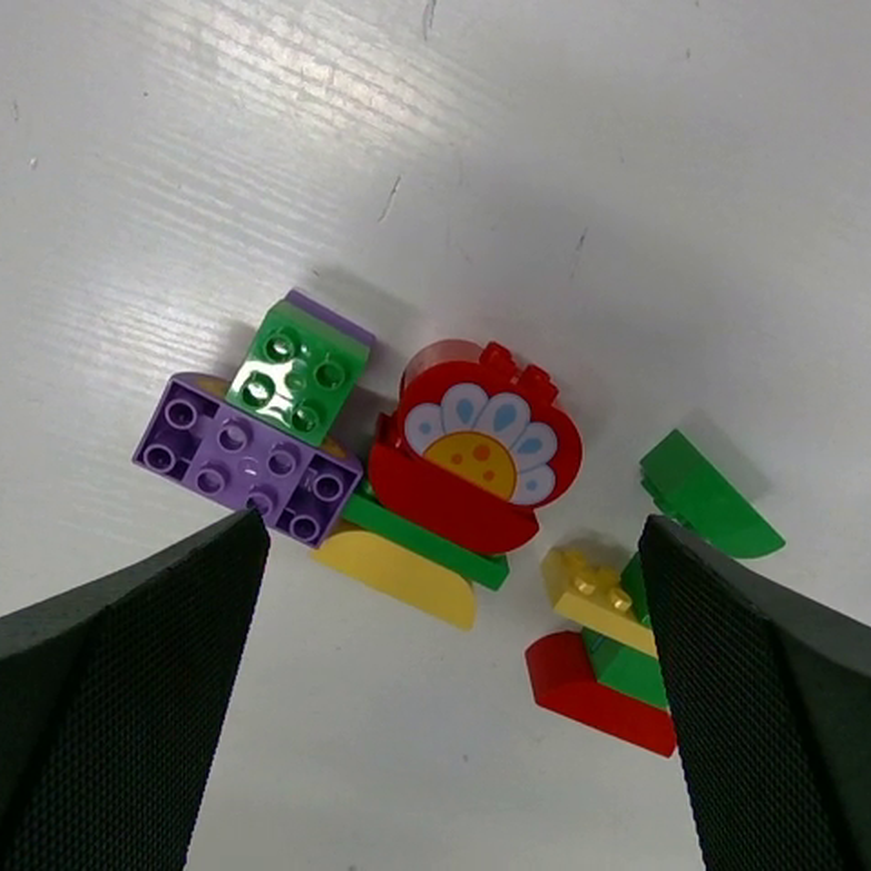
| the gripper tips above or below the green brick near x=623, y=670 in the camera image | above |
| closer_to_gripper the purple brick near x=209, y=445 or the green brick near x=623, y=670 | purple brick |
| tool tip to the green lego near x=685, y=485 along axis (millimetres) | 61 |
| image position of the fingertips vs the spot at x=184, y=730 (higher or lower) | higher |
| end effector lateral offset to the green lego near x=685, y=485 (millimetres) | right 75 |
